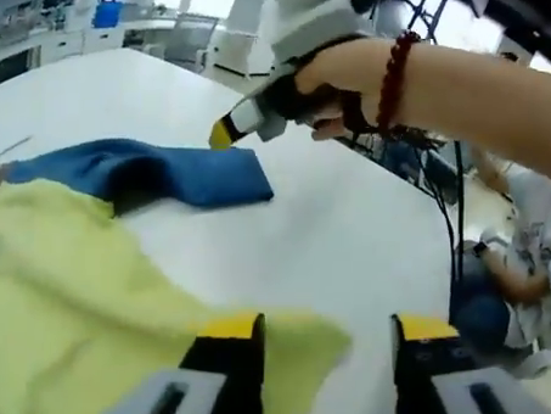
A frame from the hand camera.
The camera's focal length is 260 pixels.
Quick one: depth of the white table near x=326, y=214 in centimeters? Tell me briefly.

Along the camera's viewing axis, the white table near x=326, y=214 is 28 cm out.

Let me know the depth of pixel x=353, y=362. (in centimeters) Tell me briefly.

The range from the camera to pixel x=353, y=362 is 15 cm.

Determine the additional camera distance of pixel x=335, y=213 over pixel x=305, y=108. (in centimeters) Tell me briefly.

From the viewpoint, pixel x=335, y=213 is farther than pixel x=305, y=108 by approximately 10 cm.

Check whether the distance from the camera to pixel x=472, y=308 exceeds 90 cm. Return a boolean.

false

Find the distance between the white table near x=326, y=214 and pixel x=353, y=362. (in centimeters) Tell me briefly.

distance from the white table near x=326, y=214 to pixel x=353, y=362 is roughly 16 cm

